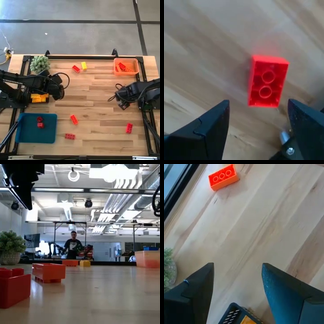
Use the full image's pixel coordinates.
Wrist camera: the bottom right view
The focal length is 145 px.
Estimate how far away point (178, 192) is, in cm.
38.3
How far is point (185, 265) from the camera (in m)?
0.348
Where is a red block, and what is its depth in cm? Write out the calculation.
Pixel: (222, 176)
Endpoints: (209, 183), (236, 171)
Apparent size = √((236 − 209)² + (183 − 171)²) = 30 px
Actual size ≈ 6.7 cm
Depth = focal length × actual size / apparent size = 145 × 6.7 / 30 = 32.4 cm
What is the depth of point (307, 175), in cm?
27.4
